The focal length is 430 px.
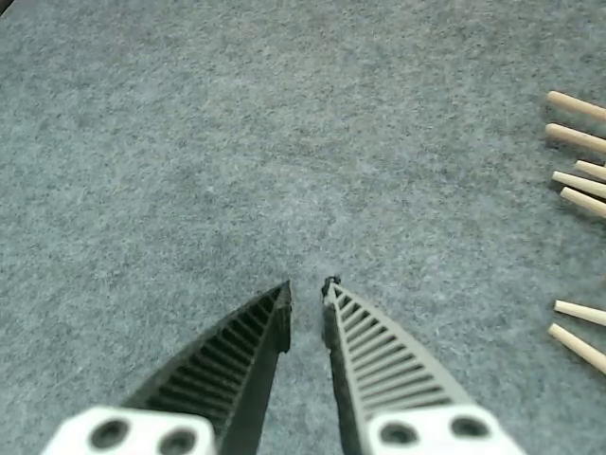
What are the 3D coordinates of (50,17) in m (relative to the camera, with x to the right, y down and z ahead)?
(-0.223, -0.185, 0.379)

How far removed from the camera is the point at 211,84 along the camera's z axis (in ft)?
0.94

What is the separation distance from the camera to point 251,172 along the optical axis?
242 mm

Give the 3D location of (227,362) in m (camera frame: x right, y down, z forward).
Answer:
(-0.017, 0.030, 0.096)

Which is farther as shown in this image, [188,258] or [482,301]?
[188,258]

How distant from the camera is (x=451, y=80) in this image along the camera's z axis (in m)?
0.24

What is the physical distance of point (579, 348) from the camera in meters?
0.16

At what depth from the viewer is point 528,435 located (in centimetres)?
15.5

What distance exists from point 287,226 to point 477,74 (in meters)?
0.13

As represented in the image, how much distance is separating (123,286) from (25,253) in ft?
0.25

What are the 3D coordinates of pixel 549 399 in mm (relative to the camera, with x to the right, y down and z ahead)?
(91, 64, 158)

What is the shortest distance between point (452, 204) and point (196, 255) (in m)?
0.13

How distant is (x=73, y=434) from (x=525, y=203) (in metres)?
0.19

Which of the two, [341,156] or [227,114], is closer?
[341,156]

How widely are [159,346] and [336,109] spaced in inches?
6.27

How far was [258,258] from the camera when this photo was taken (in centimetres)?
21.6

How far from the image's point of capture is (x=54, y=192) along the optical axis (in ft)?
0.89

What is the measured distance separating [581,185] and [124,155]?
0.828 ft

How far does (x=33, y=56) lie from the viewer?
354 mm

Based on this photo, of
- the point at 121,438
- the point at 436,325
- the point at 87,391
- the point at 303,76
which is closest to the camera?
the point at 121,438

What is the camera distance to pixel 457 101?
23.1 centimetres

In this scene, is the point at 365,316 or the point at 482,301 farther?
the point at 482,301

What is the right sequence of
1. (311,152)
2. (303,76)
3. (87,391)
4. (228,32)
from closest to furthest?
(87,391), (311,152), (303,76), (228,32)
